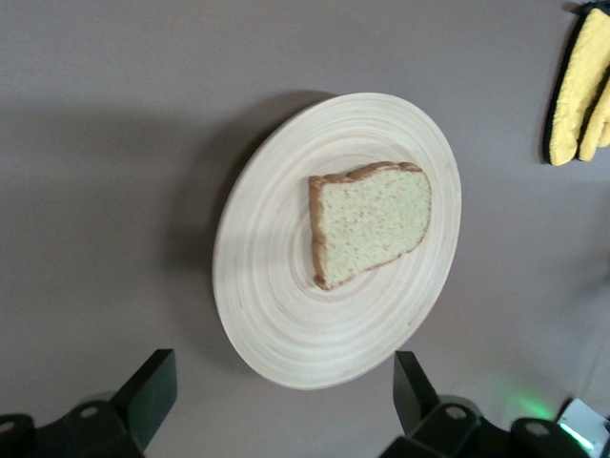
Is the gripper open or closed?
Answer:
The gripper is open.
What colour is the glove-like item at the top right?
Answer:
It is yellow with black edges.
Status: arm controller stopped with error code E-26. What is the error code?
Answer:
The error code is E-26.
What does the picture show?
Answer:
A slice of bread sits on a round, pale plate on a grey surface, with two black gripper fingers at the bottom and part of a yellow and black glove-like item at the top right.
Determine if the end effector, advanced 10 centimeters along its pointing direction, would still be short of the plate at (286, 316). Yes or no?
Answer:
Yes.
